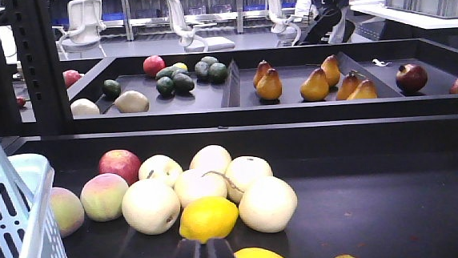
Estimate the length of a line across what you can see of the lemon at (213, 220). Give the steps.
Actual size: about 7.4 cm
Edges: (183, 211), (233, 226)
Size in the image = sqrt((233 - 183)^2 + (226 - 211)^2) = 52 px
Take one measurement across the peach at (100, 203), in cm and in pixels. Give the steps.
Actual size: about 7.9 cm
Edges: (96, 220), (109, 173)
Size in the image = sqrt((109 - 96)^2 + (220 - 173)^2) = 49 px
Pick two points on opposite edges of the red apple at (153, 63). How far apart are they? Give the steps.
Actual size: about 7.7 cm
Edges: (145, 72), (160, 58)
Size in the image = sqrt((160 - 145)^2 + (72 - 58)^2) = 21 px
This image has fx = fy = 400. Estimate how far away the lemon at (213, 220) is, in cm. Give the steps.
Distance from the camera = focal length * actual size / size in the image = 400 * 7.4 / 52 = 56.9 cm
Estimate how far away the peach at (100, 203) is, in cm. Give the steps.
Distance from the camera = focal length * actual size / size in the image = 400 * 7.9 / 49 = 64.5 cm
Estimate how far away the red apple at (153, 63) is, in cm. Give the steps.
Distance from the camera = focal length * actual size / size in the image = 400 * 7.7 / 21 = 146.7 cm
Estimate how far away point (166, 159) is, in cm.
67.9
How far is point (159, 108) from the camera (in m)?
1.162
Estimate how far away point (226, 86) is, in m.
1.226
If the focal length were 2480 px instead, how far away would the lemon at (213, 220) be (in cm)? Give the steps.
Distance from the camera = focal length * actual size / size in the image = 2480 * 7.4 / 52 = 352.9 cm
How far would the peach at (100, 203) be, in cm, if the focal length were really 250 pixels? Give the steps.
Distance from the camera = focal length * actual size / size in the image = 250 * 7.9 / 49 = 40.3 cm
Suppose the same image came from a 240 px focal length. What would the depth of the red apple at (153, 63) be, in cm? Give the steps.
Distance from the camera = focal length * actual size / size in the image = 240 * 7.7 / 21 = 88.0 cm
